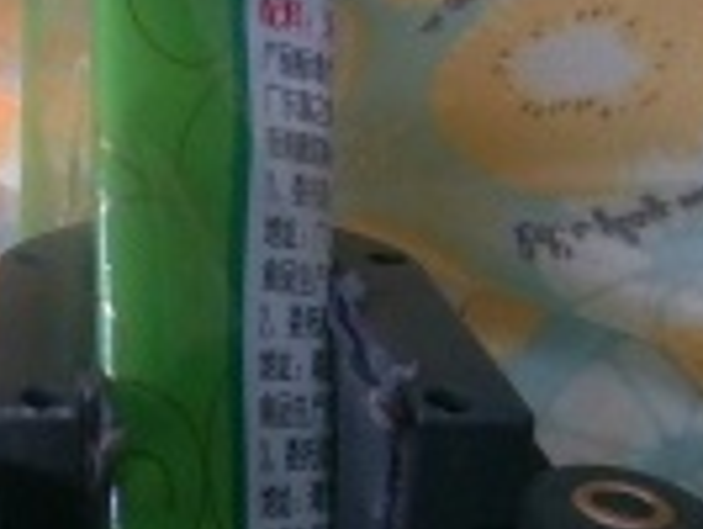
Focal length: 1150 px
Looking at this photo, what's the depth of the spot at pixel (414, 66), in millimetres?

About 212 millimetres.

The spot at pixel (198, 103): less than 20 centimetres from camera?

Yes.

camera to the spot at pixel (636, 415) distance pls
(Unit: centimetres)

17.7 centimetres, roughly.

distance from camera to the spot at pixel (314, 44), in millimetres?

Somewhere near 90 millimetres.

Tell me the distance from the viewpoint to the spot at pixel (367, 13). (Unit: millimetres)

222 millimetres from the camera.

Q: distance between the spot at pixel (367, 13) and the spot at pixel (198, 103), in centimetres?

The distance is about 14.3 centimetres.

